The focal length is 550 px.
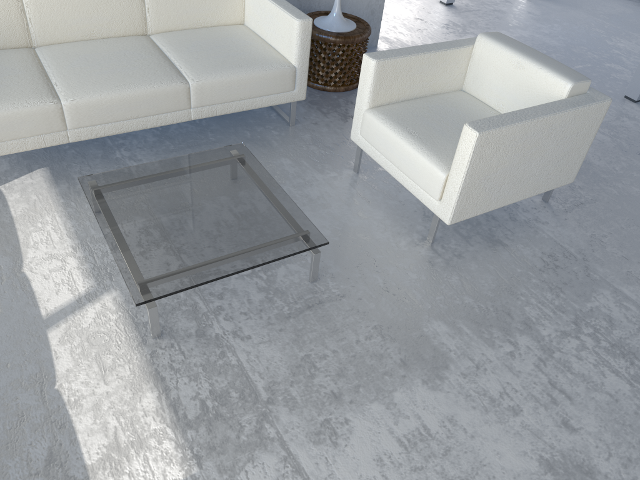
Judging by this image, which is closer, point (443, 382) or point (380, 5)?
point (443, 382)

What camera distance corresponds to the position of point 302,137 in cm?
302

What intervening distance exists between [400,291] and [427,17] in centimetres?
336

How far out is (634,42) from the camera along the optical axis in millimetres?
4774

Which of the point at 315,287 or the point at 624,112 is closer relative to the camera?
the point at 315,287

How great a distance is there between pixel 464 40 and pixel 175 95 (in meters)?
1.42

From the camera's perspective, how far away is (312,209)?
2.55 meters

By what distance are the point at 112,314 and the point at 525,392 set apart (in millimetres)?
1461

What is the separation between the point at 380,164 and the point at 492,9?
332 cm

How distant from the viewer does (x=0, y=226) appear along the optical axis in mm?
2256

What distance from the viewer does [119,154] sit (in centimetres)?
273

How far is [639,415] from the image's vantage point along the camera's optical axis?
1.86 m

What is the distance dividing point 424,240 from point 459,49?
37.6 inches

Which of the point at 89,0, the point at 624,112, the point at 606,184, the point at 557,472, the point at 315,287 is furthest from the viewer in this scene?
the point at 624,112

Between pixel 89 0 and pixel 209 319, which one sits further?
pixel 89 0

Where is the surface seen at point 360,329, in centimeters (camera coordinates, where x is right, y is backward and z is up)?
(15, -203, -33)

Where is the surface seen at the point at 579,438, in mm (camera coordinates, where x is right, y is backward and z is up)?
(829, -1773, -635)

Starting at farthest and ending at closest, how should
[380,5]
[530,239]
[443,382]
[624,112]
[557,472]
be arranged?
[380,5]
[624,112]
[530,239]
[443,382]
[557,472]

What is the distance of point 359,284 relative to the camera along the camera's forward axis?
7.24ft

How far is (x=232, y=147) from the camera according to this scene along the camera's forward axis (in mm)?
2526

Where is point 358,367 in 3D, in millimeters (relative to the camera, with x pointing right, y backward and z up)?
(132, -1899, -436)

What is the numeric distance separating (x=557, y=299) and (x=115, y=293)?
5.68 ft

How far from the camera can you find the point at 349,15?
355 centimetres
